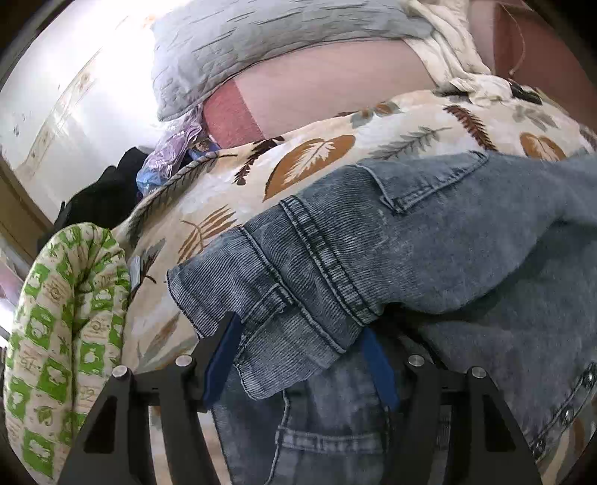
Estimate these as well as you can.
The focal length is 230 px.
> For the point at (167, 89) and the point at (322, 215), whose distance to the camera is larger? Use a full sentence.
Of the point at (167, 89) and the point at (322, 215), the one with the larger depth is the point at (167, 89).
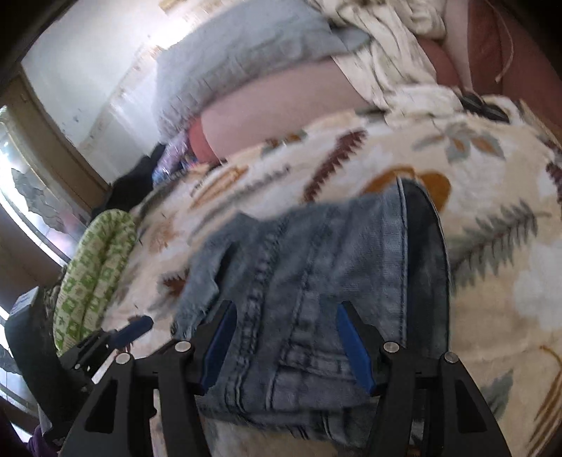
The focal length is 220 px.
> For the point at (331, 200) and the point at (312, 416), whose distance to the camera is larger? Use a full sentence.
Of the point at (331, 200) and the point at (312, 416), the one with the larger depth is the point at (331, 200).
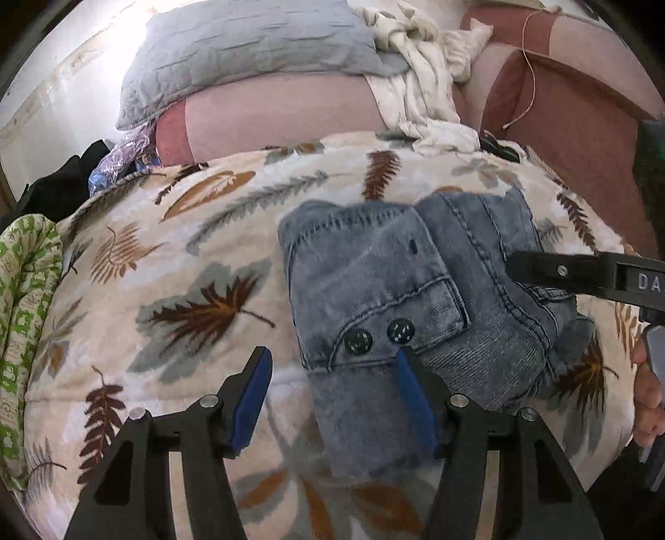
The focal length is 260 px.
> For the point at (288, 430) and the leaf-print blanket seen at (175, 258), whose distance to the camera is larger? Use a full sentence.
Of the point at (288, 430) and the leaf-print blanket seen at (175, 258), the one with the larger depth is the leaf-print blanket seen at (175, 258).
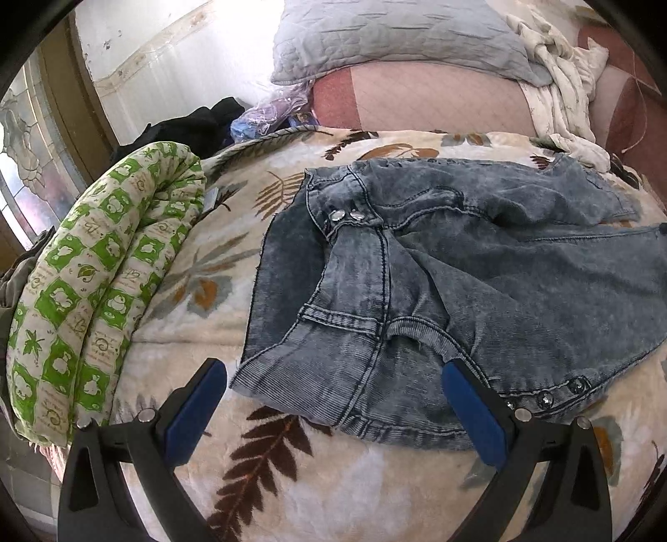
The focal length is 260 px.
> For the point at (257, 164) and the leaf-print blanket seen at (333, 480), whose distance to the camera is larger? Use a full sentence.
Of the point at (257, 164) and the leaf-print blanket seen at (333, 480), the one with the larger depth is the point at (257, 164).
